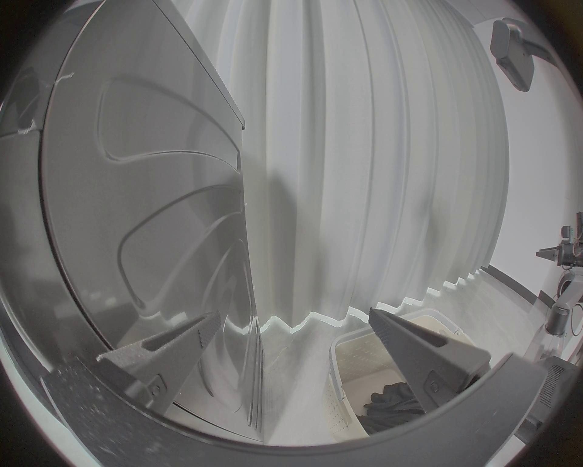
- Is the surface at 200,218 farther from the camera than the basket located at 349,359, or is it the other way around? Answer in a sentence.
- Of the surface at 200,218 and the basket located at 349,359, the one farther from the camera is the basket located at 349,359.
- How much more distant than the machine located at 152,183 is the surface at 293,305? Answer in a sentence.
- Along the optical axis, the surface at 293,305 is offset behind the machine located at 152,183 by 57.6 cm.
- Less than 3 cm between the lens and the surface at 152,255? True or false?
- false
